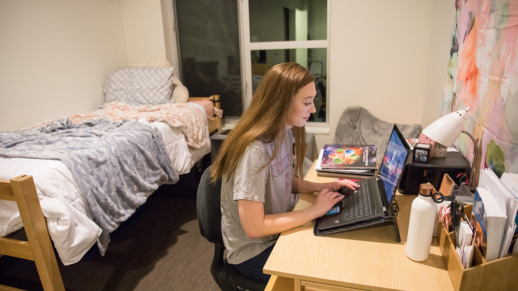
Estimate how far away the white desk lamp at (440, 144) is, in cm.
100.9
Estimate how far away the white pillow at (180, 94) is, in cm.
318.0
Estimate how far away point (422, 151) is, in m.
1.231
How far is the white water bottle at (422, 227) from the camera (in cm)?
80.8
